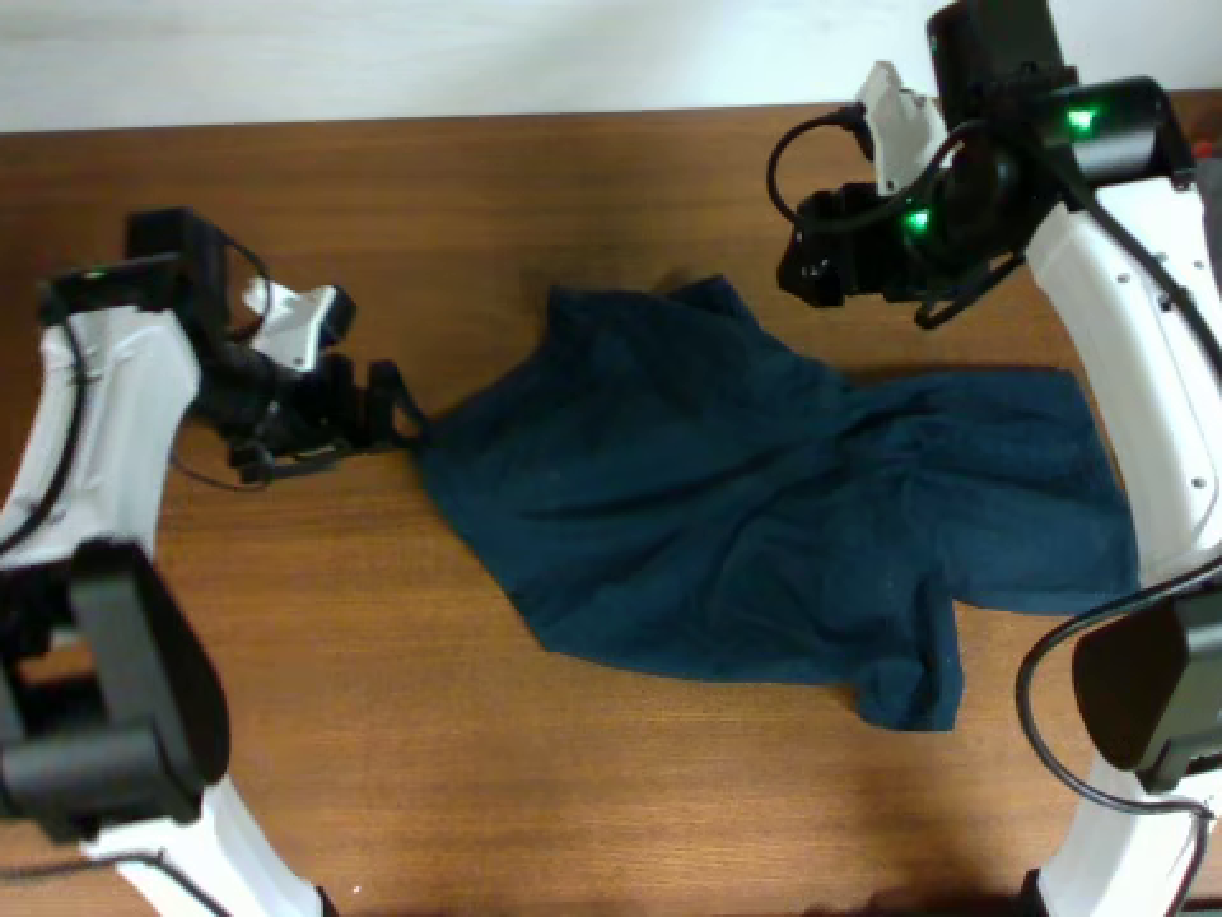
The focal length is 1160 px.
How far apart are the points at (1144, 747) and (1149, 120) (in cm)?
27.7
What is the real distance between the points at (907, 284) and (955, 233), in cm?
6.0
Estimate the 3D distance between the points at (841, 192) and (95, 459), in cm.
42.4
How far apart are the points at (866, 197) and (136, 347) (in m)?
0.410
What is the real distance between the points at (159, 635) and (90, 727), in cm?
5.5
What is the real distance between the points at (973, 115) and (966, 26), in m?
0.046
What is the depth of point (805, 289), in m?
0.718
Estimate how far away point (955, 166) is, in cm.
64.2
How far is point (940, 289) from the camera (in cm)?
69.7
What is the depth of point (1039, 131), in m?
0.519
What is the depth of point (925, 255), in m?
0.661
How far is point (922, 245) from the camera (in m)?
0.657
